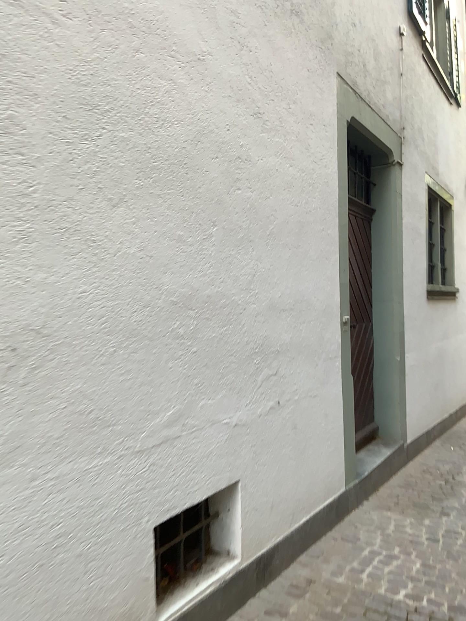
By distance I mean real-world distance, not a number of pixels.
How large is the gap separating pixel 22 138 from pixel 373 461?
3.79 metres

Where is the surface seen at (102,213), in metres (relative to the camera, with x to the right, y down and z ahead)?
(-0.45, -0.32, 1.81)

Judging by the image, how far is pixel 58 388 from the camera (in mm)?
1635

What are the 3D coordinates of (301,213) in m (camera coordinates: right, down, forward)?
(0.42, -0.55, 3.18)

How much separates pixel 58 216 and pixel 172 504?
1.21m

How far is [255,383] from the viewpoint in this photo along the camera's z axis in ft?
8.79

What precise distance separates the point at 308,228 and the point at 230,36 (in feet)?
3.94

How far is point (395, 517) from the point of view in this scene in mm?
3662

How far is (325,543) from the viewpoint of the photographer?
126 inches

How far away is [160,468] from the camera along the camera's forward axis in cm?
204

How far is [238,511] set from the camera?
2521mm

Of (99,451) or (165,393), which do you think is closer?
(99,451)

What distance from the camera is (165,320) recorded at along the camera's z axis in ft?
6.86

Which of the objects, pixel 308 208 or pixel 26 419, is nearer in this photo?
pixel 26 419

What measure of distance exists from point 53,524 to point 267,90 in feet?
7.75

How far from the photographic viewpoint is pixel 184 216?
2.22 meters

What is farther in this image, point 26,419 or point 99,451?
point 99,451

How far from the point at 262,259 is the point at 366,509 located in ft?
7.12

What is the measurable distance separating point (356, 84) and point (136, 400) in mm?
3311

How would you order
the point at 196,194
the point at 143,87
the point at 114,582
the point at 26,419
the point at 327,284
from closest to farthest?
1. the point at 26,419
2. the point at 114,582
3. the point at 143,87
4. the point at 196,194
5. the point at 327,284

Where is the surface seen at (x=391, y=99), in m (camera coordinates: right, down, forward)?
(1.47, -1.89, 4.80)

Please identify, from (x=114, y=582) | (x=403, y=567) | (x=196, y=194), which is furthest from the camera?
(x=403, y=567)

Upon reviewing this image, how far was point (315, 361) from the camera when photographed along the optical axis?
3322mm
